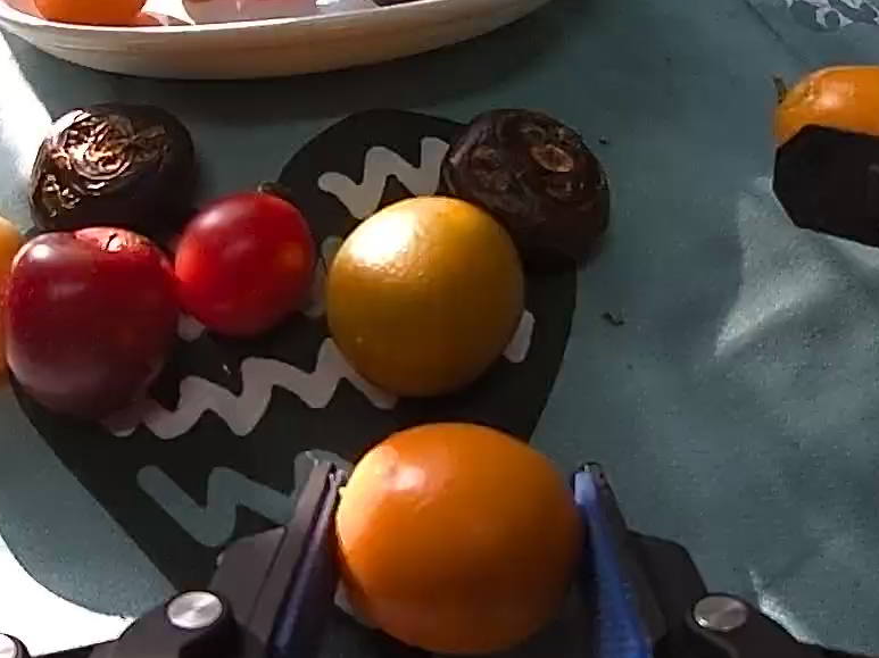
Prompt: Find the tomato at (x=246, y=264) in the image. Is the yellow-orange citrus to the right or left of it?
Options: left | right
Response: right

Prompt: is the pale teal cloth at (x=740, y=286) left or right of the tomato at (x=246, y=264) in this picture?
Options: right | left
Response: right

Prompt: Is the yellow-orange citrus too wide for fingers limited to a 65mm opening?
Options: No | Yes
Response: No

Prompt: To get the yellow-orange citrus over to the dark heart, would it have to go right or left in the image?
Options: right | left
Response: left

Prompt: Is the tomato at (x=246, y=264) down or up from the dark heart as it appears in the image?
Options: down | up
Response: up

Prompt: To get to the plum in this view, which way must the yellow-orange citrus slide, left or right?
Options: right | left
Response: left

